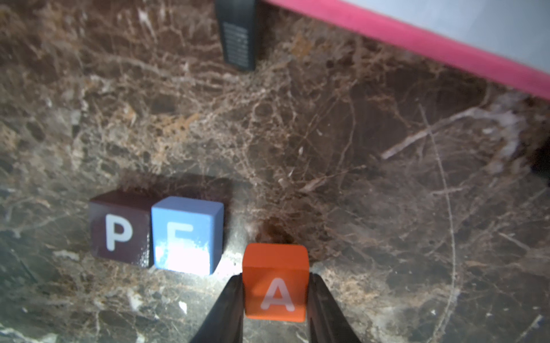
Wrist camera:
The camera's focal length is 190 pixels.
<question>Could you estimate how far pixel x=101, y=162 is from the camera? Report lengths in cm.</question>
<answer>10.1 cm</answer>
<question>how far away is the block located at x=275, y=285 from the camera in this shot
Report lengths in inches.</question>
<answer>3.3 in</answer>
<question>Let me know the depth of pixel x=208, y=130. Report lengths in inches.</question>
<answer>3.7 in</answer>
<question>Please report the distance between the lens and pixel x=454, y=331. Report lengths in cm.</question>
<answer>10.7 cm</answer>
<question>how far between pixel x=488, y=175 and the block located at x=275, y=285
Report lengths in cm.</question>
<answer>10.8 cm</answer>
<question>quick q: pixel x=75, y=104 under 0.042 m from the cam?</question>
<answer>No</answer>
